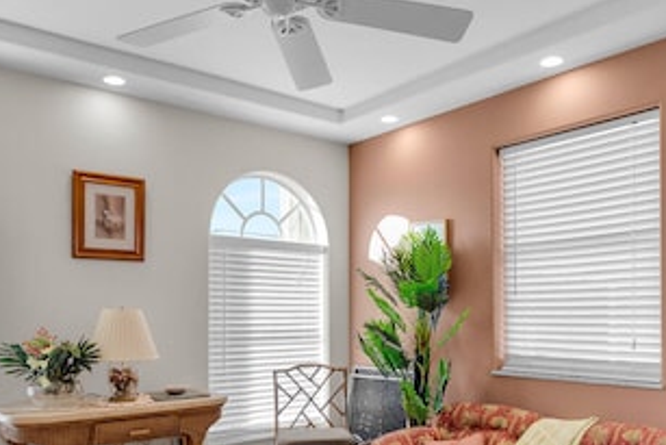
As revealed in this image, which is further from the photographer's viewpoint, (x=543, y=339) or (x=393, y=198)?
(x=393, y=198)

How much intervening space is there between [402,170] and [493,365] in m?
1.57

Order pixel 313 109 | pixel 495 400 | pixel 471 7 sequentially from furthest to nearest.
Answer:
pixel 313 109 > pixel 495 400 > pixel 471 7

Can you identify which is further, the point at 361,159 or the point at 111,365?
the point at 361,159

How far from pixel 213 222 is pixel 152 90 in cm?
93

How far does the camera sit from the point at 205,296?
164 inches

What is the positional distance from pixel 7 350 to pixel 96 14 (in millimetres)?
1792

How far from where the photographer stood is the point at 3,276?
3.44 metres

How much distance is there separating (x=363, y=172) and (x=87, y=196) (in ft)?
6.74

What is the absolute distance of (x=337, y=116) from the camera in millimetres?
4581

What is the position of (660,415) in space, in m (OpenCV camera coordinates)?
(1.62, 0.95, 2.95)

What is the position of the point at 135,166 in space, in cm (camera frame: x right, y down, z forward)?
(-122, -32, 400)

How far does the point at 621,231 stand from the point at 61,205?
3.11 metres

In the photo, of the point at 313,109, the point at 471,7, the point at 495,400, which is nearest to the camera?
the point at 471,7

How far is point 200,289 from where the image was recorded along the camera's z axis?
164 inches

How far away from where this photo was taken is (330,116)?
456 cm

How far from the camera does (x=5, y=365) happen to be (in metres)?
3.28

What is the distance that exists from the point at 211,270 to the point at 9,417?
1.62 meters

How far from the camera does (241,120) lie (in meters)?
4.49

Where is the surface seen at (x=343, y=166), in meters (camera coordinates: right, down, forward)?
(0.09, -0.42, 5.05)

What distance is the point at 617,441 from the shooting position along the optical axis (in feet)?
9.49

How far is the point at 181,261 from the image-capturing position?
4102mm
